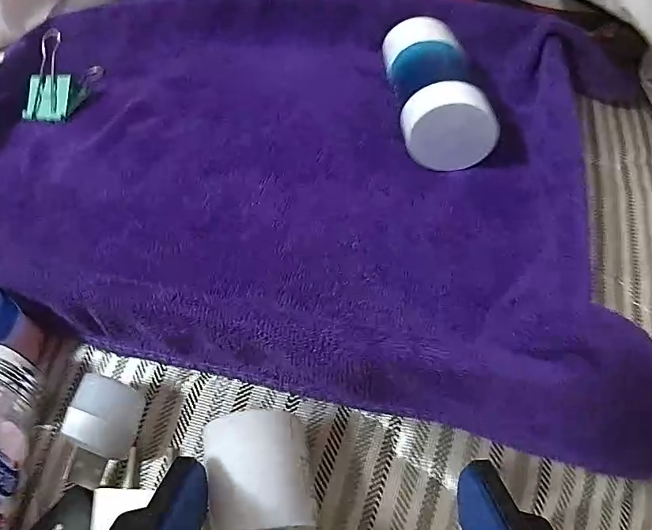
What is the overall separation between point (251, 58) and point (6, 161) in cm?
15.1

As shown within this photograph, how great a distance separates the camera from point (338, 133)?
0.21 metres

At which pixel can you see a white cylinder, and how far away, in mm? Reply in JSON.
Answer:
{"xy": [260, 485], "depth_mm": 108}

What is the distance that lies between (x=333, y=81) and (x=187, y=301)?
0.16 meters

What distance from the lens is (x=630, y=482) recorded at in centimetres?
11.9

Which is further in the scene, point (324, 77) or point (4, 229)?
point (324, 77)

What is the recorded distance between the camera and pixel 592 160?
0.20 meters

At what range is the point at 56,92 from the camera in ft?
0.80

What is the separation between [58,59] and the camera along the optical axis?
279 millimetres

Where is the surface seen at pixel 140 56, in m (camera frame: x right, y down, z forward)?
(-0.115, -0.135, 0.273)

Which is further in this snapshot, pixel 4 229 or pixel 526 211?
pixel 4 229

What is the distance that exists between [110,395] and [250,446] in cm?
5.0

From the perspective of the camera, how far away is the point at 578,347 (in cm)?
10.6

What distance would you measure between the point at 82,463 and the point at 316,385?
84mm

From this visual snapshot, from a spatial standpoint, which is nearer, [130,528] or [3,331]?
[130,528]

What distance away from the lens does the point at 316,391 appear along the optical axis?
0.14 m

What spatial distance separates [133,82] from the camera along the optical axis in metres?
0.26

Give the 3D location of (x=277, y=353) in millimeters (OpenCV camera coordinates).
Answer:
(-13, 23, 125)
